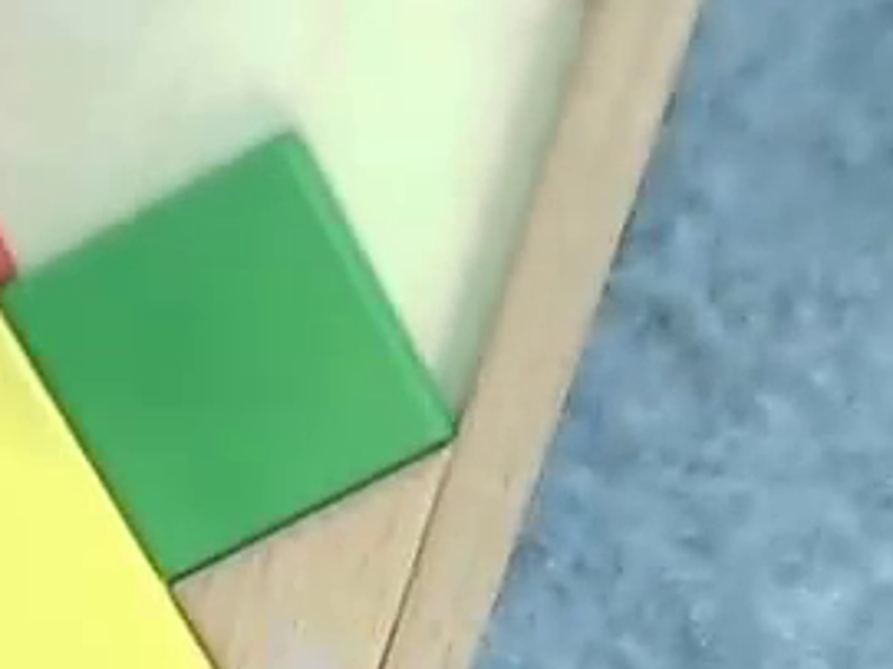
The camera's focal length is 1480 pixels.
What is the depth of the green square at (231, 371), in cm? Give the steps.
Real span ~ 3.6 cm
Opposite edges: (143, 210), (309, 514)
Span in the image = sqrt((309 - 143)**2 + (514 - 210)**2) = 346 px
Distance = focal length * real span / span in the image = 1480 * 3.6 / 346 = 15.4 cm
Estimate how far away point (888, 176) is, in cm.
15.4
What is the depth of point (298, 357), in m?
0.15
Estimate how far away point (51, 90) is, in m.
0.15
